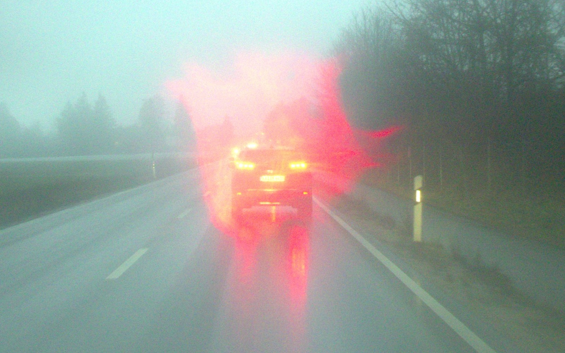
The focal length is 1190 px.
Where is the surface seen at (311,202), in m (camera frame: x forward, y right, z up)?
(24.52, 0.60, -0.53)

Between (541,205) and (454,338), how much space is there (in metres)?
21.5

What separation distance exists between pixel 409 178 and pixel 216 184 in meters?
6.18

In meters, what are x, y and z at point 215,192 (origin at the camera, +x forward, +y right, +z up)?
(24.52, -1.38, -0.33)

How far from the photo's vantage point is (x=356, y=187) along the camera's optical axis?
24556 millimetres

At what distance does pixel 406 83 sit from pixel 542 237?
101 ft

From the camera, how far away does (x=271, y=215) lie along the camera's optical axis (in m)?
24.6

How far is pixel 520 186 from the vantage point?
3737cm

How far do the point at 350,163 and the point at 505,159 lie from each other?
62.9 ft

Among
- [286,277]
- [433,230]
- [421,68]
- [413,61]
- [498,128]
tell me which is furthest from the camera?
[413,61]

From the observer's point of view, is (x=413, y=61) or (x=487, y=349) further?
(x=413, y=61)

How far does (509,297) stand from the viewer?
12639 mm

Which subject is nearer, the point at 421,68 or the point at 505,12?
the point at 505,12

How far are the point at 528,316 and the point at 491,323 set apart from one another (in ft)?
3.24

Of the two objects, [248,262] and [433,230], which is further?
[248,262]

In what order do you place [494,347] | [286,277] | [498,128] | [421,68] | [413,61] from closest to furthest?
[494,347] → [286,277] → [498,128] → [421,68] → [413,61]

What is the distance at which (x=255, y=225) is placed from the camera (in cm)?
2451

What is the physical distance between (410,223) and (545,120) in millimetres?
20358

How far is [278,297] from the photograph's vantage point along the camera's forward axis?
24.5 meters

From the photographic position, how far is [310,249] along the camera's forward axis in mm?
24479

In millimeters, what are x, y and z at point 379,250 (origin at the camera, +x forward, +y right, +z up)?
(17694, 1452, -1101)

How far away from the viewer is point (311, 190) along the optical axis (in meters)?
24.6

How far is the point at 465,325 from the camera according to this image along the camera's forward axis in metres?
10.3
